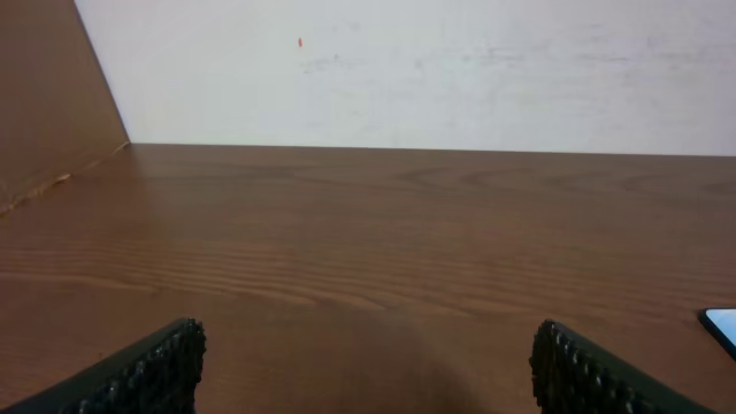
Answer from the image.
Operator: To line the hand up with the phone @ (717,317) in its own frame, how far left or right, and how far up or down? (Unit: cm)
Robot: Right: 27.3 centimeters, then down: 13.4 centimeters
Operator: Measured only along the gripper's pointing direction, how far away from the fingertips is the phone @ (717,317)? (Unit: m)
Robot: 0.153 meters
